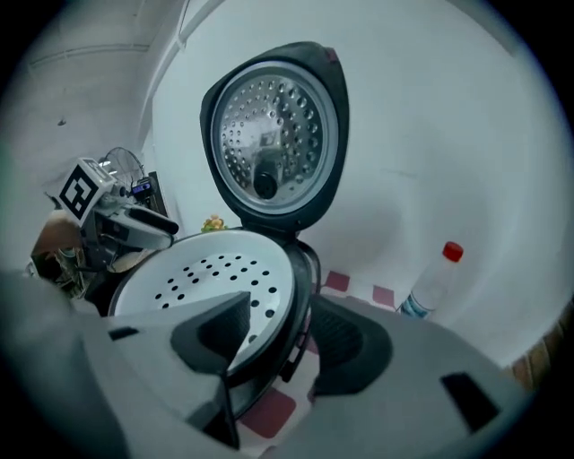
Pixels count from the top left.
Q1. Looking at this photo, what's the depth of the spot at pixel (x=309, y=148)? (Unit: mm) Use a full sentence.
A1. From the lens, the spot at pixel (x=309, y=148) is about 151 mm away.

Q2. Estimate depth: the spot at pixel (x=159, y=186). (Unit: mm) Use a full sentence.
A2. The camera is separated from the spot at pixel (x=159, y=186) by 1189 mm.

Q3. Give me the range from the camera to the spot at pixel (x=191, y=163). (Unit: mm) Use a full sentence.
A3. From where the picture was taken, the spot at pixel (x=191, y=163) is about 661 mm away.

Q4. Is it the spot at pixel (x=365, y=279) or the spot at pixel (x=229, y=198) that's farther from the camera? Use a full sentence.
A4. Between the spot at pixel (x=365, y=279) and the spot at pixel (x=229, y=198), the object deeper in the scene is the spot at pixel (x=365, y=279).

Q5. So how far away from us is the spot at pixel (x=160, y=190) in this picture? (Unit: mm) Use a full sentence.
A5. The depth at the spot at pixel (x=160, y=190) is 1221 mm.

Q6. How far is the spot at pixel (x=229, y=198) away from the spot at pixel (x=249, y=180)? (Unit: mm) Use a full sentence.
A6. The estimated distance from the spot at pixel (x=249, y=180) to the spot at pixel (x=229, y=198) is 64 mm.

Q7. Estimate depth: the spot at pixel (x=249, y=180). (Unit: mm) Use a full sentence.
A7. The range from the camera to the spot at pixel (x=249, y=180) is 230 mm.

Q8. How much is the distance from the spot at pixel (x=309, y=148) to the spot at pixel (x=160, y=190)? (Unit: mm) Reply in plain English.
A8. Straight-line distance, the spot at pixel (x=309, y=148) to the spot at pixel (x=160, y=190): 1805 mm.

